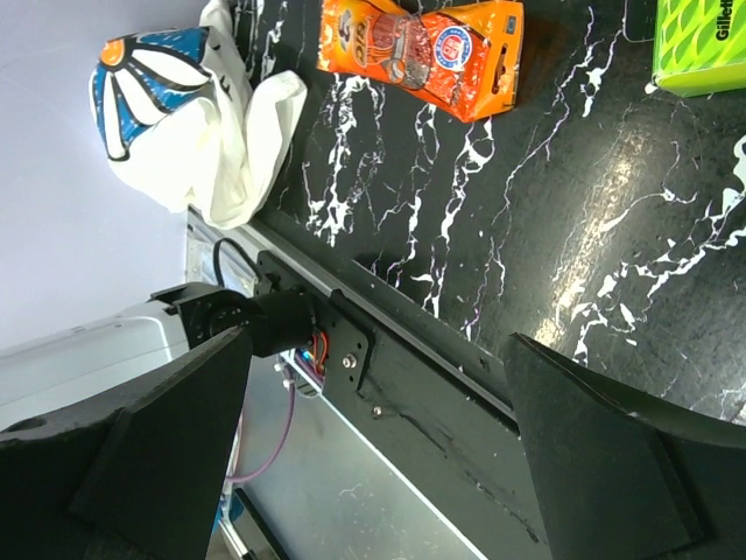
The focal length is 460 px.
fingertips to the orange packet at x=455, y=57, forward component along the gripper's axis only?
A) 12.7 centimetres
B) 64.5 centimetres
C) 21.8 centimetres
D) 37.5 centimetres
C) 21.8 centimetres
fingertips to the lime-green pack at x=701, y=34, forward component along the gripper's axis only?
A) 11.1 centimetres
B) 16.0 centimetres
A) 11.1 centimetres
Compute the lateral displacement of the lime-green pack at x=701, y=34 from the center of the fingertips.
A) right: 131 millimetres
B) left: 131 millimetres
A) right: 131 millimetres
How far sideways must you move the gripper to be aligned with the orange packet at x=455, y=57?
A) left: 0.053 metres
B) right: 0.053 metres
B) right: 0.053 metres
